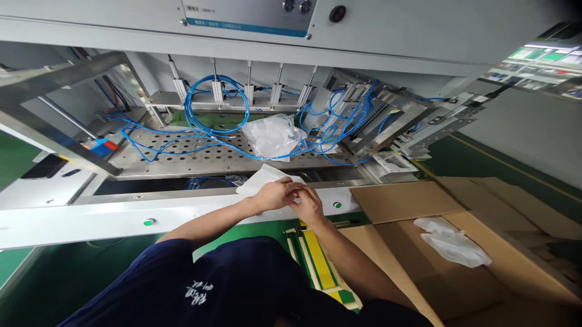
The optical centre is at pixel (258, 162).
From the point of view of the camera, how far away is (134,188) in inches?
35.43

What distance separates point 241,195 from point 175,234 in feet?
0.72

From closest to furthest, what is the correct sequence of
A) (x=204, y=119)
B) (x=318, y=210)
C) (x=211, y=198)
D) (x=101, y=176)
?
(x=318, y=210), (x=211, y=198), (x=101, y=176), (x=204, y=119)

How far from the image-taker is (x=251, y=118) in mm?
1043

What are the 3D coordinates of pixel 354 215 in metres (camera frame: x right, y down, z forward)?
(0.863, 0.631, 1.282)

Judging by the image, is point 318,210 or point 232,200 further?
point 232,200

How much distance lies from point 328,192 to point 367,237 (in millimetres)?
235

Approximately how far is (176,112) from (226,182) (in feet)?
2.04

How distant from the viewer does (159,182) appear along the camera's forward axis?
915mm

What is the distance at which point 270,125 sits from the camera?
69.9 cm

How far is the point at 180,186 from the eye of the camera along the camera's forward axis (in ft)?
3.05

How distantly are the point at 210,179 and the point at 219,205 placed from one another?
1.574ft

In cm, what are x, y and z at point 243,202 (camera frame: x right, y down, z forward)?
(-3.7, 12.9, 34.9)

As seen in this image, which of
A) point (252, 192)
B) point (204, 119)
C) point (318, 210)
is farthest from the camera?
point (204, 119)

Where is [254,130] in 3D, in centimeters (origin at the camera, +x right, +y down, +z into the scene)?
(-1.8, -21.3, 70.8)

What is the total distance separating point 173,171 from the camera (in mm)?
576

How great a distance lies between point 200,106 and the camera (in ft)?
3.34

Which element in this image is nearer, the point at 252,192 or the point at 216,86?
the point at 252,192

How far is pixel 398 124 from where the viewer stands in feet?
1.62

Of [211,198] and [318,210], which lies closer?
[318,210]

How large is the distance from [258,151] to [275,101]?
0.36 metres

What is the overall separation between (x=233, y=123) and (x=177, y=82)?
1.122 ft

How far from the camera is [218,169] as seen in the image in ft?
1.93
